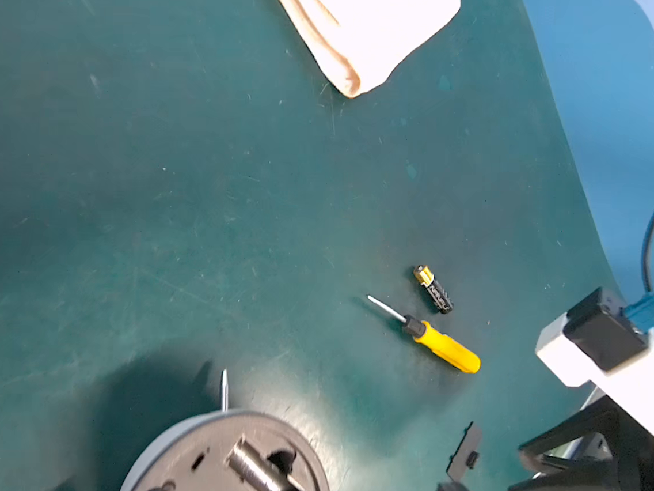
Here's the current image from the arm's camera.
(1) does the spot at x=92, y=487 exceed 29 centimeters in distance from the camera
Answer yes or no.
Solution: No.
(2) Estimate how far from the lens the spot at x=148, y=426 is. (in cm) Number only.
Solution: 21.2
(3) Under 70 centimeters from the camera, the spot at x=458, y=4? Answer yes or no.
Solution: Yes.
